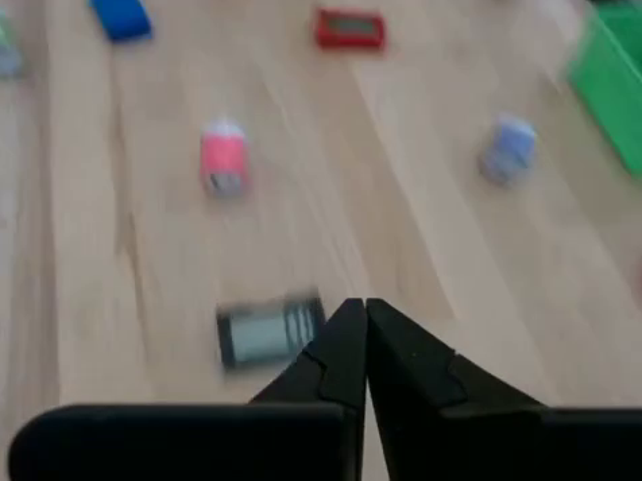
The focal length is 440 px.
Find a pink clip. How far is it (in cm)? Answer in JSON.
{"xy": [221, 158], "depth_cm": 27.3}
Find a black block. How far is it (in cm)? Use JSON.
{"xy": [271, 330], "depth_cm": 24.8}
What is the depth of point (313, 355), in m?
0.07
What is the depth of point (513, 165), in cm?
31.6
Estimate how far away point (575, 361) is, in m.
0.28
